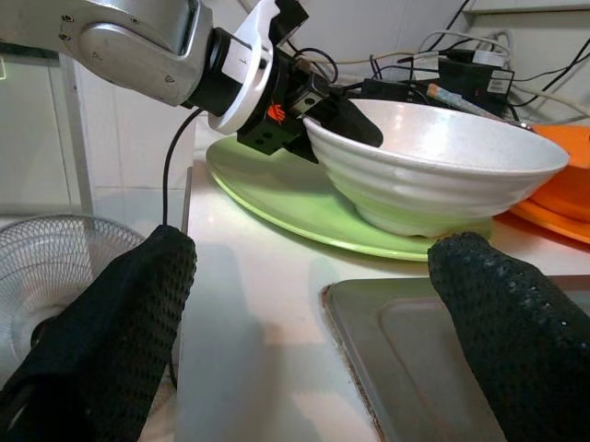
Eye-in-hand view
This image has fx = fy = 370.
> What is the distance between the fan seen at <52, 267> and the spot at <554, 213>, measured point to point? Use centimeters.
Around 83.0 cm
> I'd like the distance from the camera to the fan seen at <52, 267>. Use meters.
Around 0.738 m
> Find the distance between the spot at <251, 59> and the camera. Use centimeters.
Around 21.3 cm
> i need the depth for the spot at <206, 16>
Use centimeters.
Around 20.2 cm
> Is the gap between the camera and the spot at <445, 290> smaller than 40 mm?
No
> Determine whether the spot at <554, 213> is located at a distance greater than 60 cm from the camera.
No
